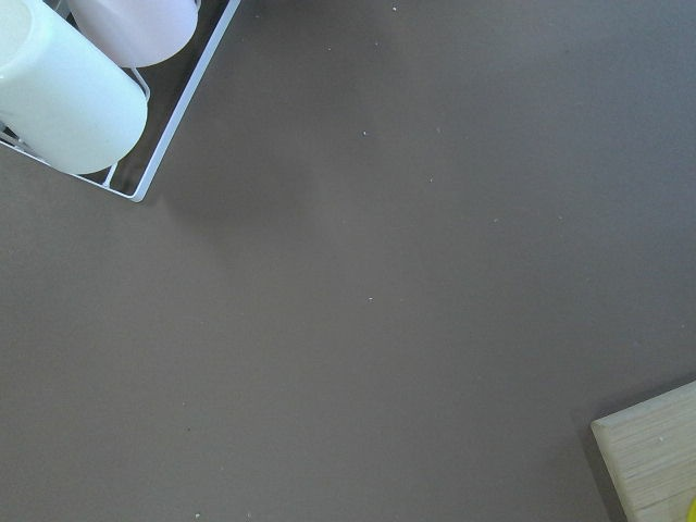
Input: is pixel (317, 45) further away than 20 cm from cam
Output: Yes
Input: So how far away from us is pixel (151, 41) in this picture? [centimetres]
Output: The depth is 30.9 cm.
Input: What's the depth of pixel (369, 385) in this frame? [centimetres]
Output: The camera is 37.9 cm from pixel (369, 385).
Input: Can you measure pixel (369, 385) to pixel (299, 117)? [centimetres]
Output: About 21.6 cm apart.
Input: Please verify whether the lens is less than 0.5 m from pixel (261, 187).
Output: Yes
